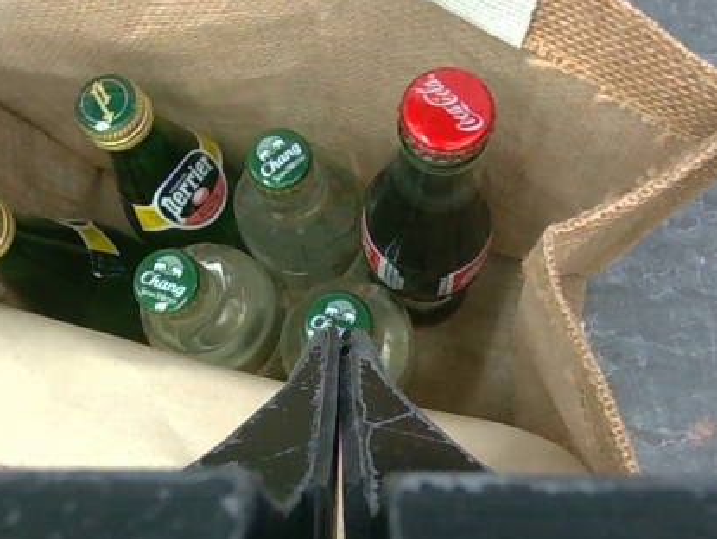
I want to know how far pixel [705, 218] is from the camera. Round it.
0.42 metres.
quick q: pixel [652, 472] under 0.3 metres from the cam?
No.
